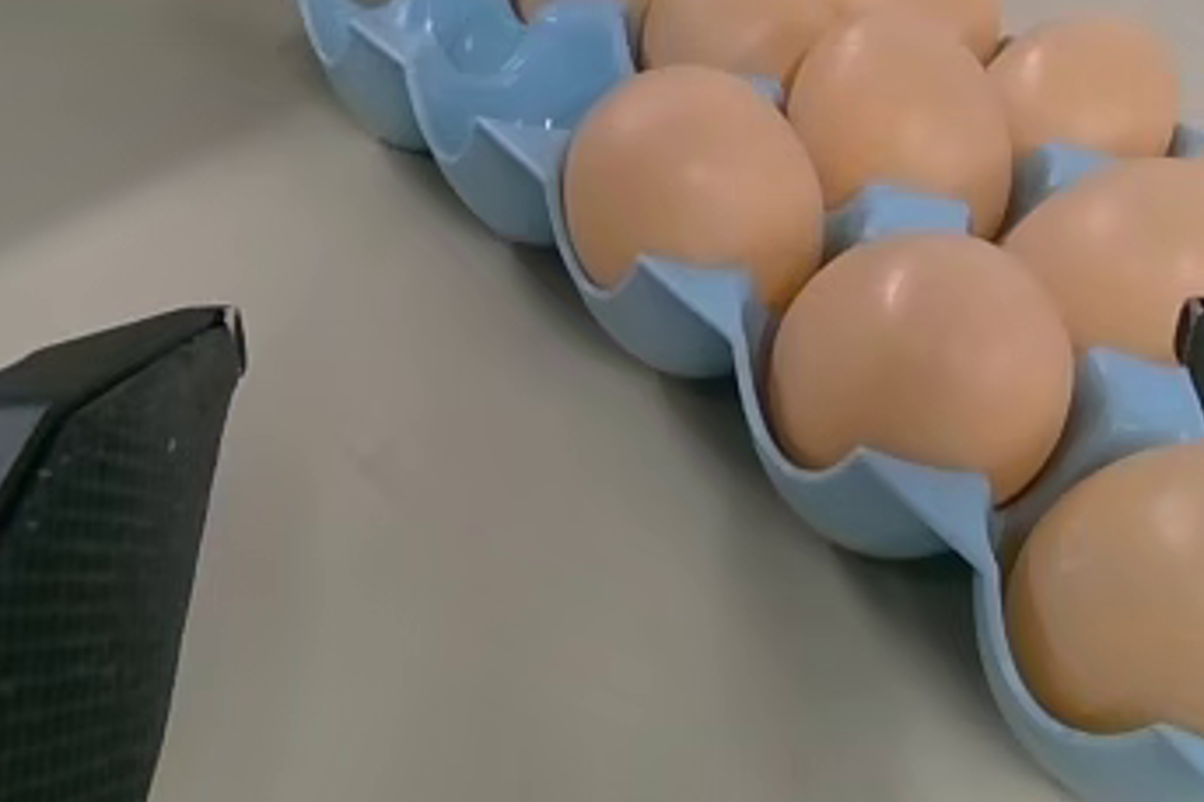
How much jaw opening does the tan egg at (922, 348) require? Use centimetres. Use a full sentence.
Edge to edge, the tan egg at (922, 348) spans 4.4 cm.
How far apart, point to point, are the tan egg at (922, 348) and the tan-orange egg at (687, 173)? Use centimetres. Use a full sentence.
Measured in 3D, the distance from the tan egg at (922, 348) to the tan-orange egg at (687, 173) is 5.0 cm.
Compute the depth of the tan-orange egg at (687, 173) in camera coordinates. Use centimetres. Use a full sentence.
The distance between the lens and the tan-orange egg at (687, 173) is 22.7 cm.
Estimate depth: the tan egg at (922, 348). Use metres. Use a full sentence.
Seen from the camera, the tan egg at (922, 348) lies at a depth of 0.201 m.
